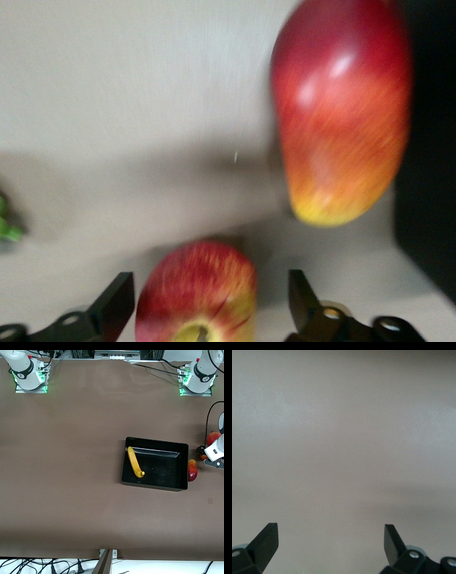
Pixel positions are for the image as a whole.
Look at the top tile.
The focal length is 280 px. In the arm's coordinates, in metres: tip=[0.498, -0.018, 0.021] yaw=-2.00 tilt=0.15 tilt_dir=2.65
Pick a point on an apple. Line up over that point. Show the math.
Apple: at (196, 292)
Spot straight below the gripper: (212, 278)
Gap right in the image ≈ -0.006 m
Gap up in the image ≈ 0.009 m, after correcting for the viewing angle (in raw pixels, the point is below the landing spot)
Image right, in the arm's axes = (cos(yaw), sin(yaw)) = (cos(-2.00), sin(-2.00)) = (-0.416, -0.909)
Image up, in the arm's axes = (-sin(yaw), cos(yaw)) = (0.909, -0.416)
Move = gap right * image right + gap up * image up = -0.006 * (-0.416, -0.909) + 0.009 * (0.909, -0.416) = (0.011, 0.002) m
Goal = tip + move = (0.498, -0.018) + (0.011, 0.002) = (0.509, -0.016) m
Distance to move = sqrt(0.011^2 + 0.002^2) = 0.011 m
Lined up before the move (within 0.02 m)? 0.011 < 0.02, so yes
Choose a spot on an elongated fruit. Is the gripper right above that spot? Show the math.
Elongated fruit: at (341, 107)
Spot straight below the gripper: (212, 278)
Gap right in the image ≈ 0.060 m
Gap up in the image ≈ 0.098 m
Image right, in the arm's axes = (cos(yaw), sin(yaw)) = (cos(-2.00), sin(-2.00)) = (-0.416, -0.909)
Image up, in the arm's axes = (-sin(yaw), cos(yaw)) = (0.909, -0.416)
Move = gap right * image right + gap up * image up = 0.060 * (-0.416, -0.909) + 0.098 * (0.909, -0.416) = (0.064, -0.095) m
Goal = tip + move = (0.498, -0.018) + (0.064, -0.095) = (0.562, -0.113) m
Distance to move = sqrt(0.064^2 + (-0.095)^2) = 0.115 m
Lined up (within 0.02 m)? 0.115 >= 0.02, so no
